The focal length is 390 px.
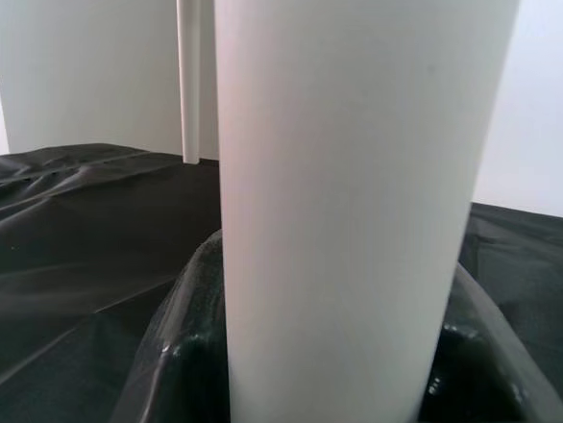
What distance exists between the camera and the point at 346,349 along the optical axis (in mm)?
55

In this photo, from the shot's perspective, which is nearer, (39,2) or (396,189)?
(396,189)

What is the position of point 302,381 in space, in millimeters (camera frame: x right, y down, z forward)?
(3, 24, 55)

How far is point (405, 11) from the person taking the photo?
0.143 feet

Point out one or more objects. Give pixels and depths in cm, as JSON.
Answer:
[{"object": "gripped leg", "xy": [349, 168], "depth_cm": 5.0}]

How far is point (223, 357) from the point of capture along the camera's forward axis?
6.0 centimetres

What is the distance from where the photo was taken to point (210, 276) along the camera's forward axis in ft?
0.22

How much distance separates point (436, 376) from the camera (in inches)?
2.46

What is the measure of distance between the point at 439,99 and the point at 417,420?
0.05m

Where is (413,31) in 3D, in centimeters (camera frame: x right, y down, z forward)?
(1.5, -2.1, 4.4)

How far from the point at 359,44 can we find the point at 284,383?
0.05m

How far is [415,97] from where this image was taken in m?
0.05

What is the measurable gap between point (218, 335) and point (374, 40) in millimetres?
45

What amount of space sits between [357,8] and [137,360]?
0.187 feet

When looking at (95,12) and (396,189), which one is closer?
(396,189)

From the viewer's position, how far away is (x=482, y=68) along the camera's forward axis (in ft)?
0.16

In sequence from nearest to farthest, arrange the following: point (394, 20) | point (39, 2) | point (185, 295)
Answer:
point (394, 20) → point (185, 295) → point (39, 2)

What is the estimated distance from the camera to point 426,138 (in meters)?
0.05
